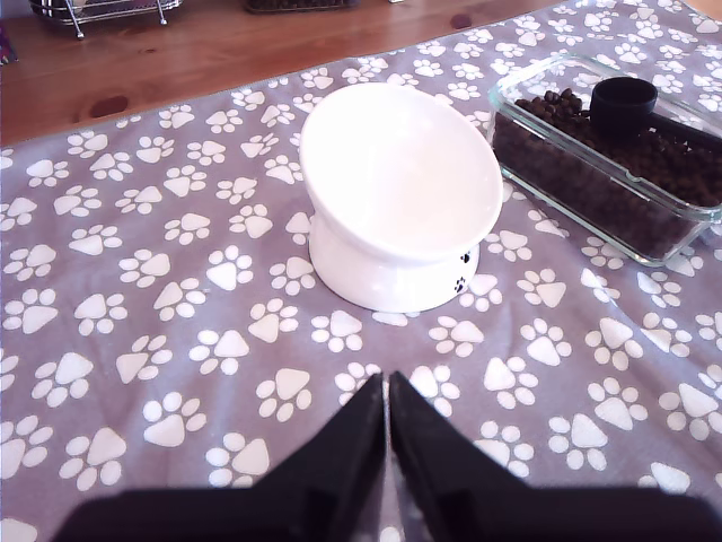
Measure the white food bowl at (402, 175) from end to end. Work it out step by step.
Real span ~ 14.8 cm
Endpoints: (392, 84), (415, 310)
Span in the image = sqrt((415 - 392)**2 + (310 - 84)**2) = 227 px
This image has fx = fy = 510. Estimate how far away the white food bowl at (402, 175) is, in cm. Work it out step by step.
Depth = focal length * real span / span in the image = 510 * 14.8 / 227 = 33.3 cm
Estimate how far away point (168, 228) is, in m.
0.358
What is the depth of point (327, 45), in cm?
55.2
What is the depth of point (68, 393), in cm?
27.6
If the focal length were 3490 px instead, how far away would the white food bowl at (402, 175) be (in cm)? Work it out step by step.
Depth = focal length * real span / span in the image = 3490 * 14.8 / 227 = 227.5 cm
